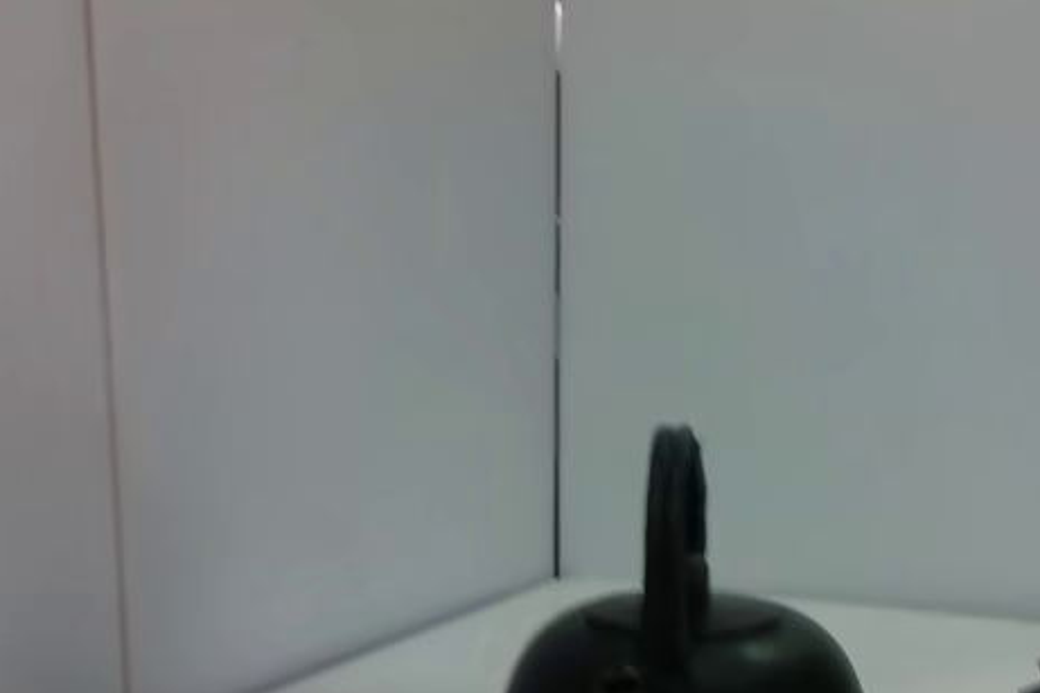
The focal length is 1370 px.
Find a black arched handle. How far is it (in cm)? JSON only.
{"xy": [677, 572], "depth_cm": 46.3}
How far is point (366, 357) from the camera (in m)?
0.777
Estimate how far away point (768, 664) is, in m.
0.470
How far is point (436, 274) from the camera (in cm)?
82.8
